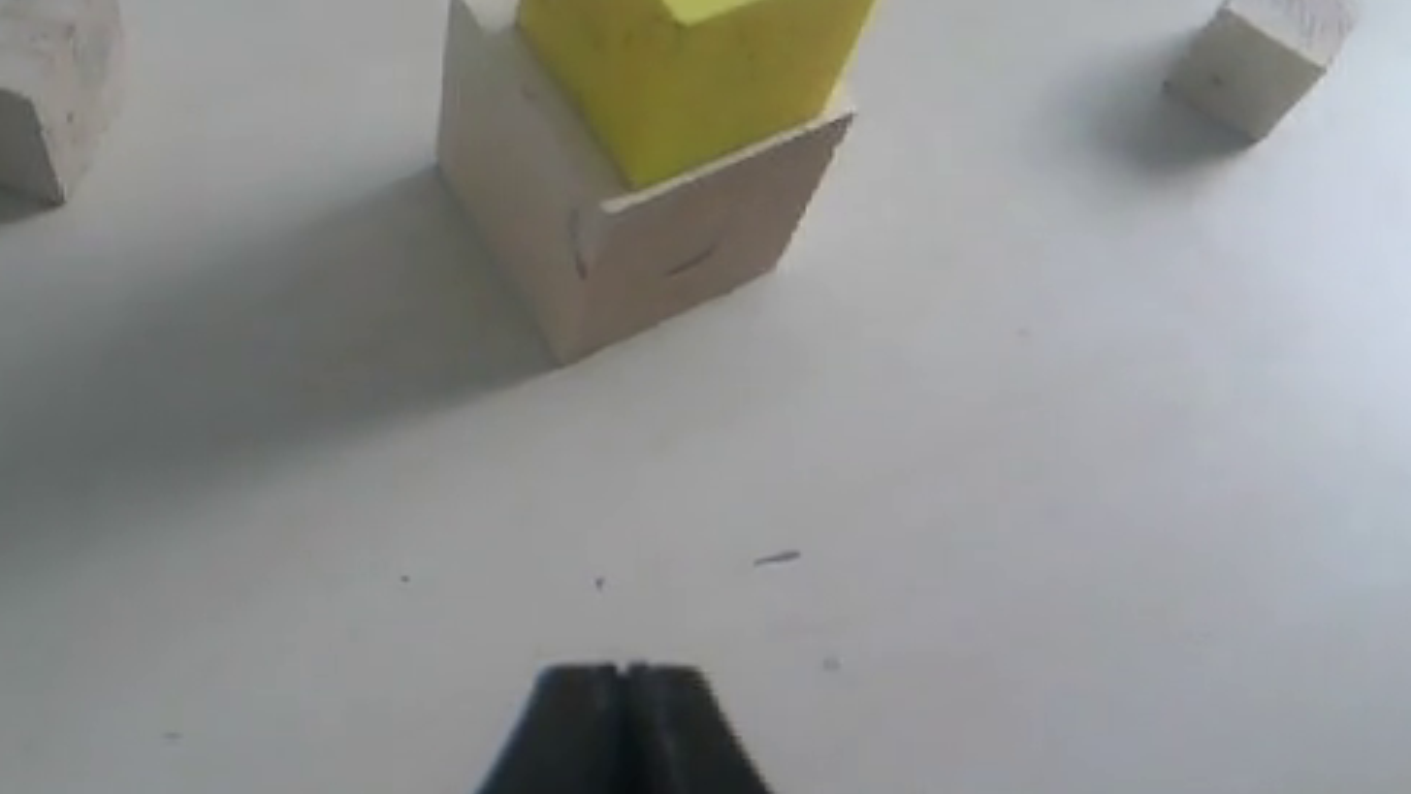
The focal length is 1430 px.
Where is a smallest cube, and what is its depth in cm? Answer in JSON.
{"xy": [1281, 27], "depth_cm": 47.1}
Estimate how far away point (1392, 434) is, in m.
0.456
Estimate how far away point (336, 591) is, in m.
0.374
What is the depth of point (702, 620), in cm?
38.8
